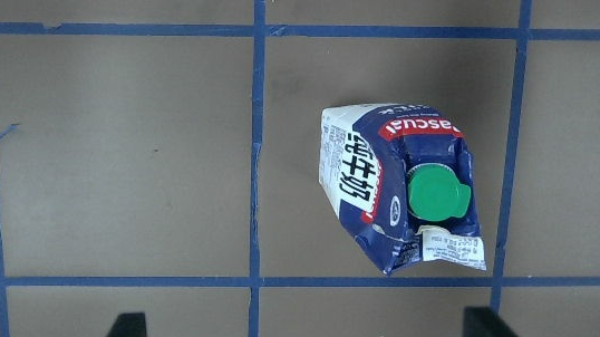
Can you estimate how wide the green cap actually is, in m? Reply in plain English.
Just about 0.035 meters.
